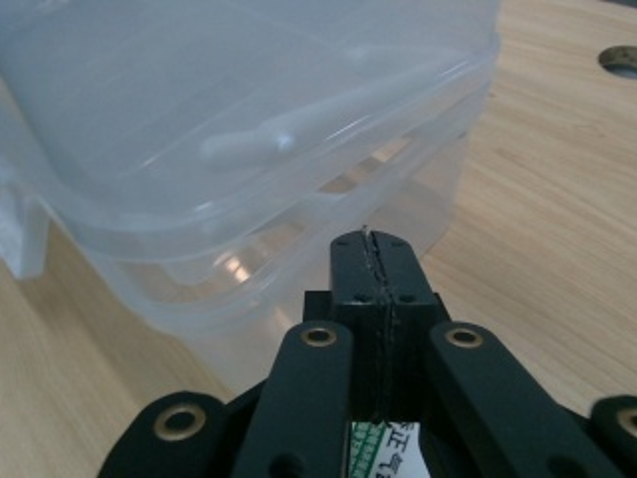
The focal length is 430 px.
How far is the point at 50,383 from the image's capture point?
238 mm

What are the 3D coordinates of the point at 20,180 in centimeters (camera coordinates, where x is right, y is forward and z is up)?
(-14.0, 20.5, 2.8)

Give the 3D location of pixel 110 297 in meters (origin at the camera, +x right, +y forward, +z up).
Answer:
(-0.127, 0.267, -0.036)

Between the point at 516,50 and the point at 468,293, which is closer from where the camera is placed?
the point at 468,293

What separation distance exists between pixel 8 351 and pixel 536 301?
0.300m

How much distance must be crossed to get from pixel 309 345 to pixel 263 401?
1.5cm

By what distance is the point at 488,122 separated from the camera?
0.322m

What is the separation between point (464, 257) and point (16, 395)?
0.854 ft

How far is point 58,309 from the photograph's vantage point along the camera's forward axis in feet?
0.875

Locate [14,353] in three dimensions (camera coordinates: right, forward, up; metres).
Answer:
(-0.175, 0.252, -0.066)

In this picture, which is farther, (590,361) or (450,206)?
(450,206)

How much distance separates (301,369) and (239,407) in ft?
0.034

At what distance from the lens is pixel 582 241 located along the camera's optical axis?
0.818 feet

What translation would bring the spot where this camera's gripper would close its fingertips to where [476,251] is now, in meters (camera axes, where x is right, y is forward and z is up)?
(0.082, 0.143, -0.001)

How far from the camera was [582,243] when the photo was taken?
24.9 cm

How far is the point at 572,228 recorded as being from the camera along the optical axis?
256mm

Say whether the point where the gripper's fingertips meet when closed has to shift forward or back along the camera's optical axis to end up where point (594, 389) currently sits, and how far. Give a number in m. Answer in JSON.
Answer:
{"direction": "forward", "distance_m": 0.088}

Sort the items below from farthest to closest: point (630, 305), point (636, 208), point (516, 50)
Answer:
1. point (516, 50)
2. point (636, 208)
3. point (630, 305)

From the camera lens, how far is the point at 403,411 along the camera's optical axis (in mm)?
84

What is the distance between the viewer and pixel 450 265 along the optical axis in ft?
0.824

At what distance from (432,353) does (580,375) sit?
178 mm

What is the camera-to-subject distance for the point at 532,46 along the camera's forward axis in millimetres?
373

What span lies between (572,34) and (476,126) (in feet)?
0.509

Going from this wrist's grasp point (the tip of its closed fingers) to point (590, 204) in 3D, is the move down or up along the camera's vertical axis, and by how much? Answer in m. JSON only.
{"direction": "up", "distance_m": 0.028}

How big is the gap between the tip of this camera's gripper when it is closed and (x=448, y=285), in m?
0.146

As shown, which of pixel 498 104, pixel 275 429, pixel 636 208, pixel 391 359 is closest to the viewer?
pixel 275 429

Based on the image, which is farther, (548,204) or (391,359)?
(548,204)
